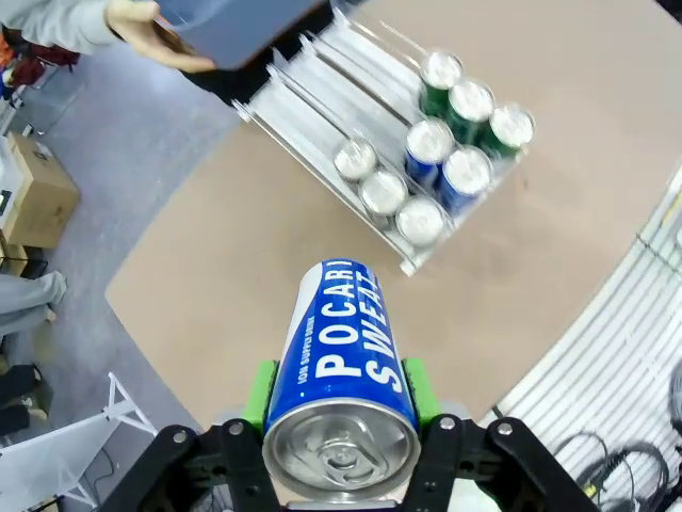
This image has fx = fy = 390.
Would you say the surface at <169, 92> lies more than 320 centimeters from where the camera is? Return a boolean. false
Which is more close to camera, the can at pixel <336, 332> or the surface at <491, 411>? can at pixel <336, 332>
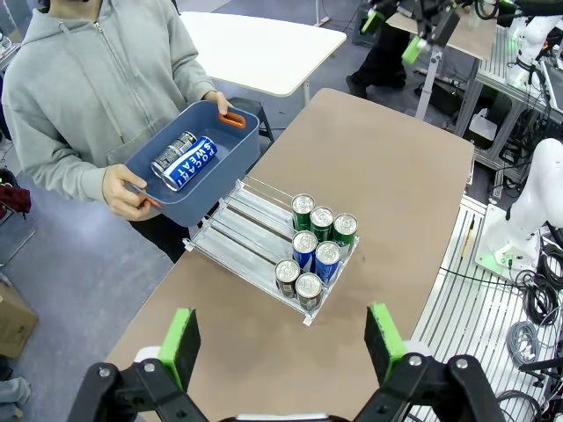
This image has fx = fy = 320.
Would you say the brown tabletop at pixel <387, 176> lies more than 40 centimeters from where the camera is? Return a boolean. true
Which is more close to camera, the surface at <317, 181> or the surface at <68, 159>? surface at <68, 159>
